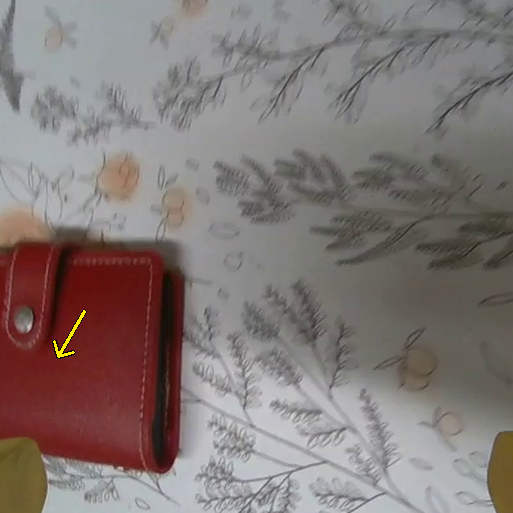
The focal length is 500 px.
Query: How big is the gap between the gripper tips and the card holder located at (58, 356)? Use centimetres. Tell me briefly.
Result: The distance from the fingertips to the card holder located at (58, 356) is 11.4 centimetres.
